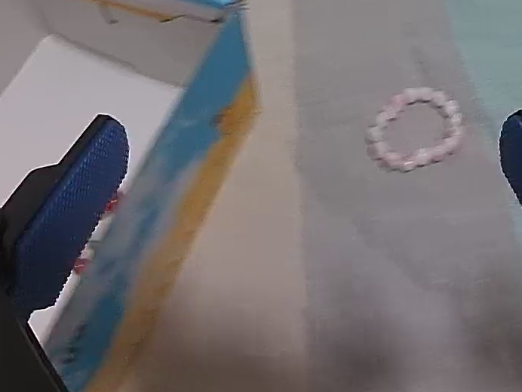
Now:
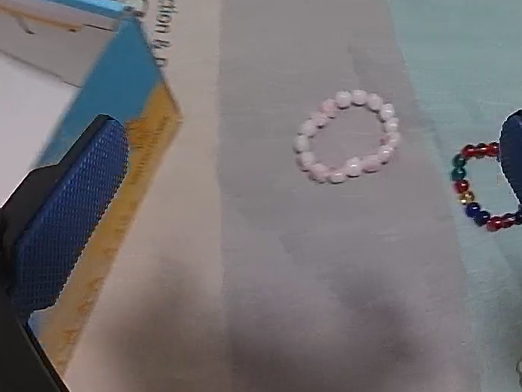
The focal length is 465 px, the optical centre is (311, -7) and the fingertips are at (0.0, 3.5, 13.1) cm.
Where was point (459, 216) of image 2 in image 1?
[514, 204]
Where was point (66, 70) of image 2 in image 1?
[144, 60]
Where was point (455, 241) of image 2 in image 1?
[511, 226]
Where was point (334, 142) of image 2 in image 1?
[403, 134]
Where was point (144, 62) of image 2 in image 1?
[238, 54]
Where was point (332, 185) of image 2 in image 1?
[401, 173]
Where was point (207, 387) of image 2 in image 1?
[281, 363]
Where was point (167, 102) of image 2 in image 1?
[250, 94]
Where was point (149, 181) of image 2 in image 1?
[228, 169]
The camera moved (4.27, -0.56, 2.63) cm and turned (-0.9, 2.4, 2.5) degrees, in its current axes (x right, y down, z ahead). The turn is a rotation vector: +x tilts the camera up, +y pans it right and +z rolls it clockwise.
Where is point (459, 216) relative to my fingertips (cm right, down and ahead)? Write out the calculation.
In image 1: (514, 204)
Lens distortion: too large to triangulate
Estimated depth ≈ 27.1 cm
Right of the camera ≈ 9.8 cm
Down from the camera ≈ 14.7 cm
Offset = (right, down, depth) − fingertips = (9.8, 14.7, 27.1) − (0.0, 3.5, 13.1) = (9.8, 11.2, 14.0) cm
Would closing now pinch that exact spot? no
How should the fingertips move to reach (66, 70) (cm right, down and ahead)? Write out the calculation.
In image 1: (144, 60)
Lens distortion: too large to triangulate
Estimated depth ≈ 31.4 cm
Right of the camera ≈ -18.6 cm
Down from the camera ≈ 5.8 cm
Offset = (right, down, depth) − fingertips = (-18.6, 5.8, 31.4) − (0.0, 3.5, 13.1) = (-18.6, 2.3, 18.3) cm
Would closing now pinch that exact spot? no
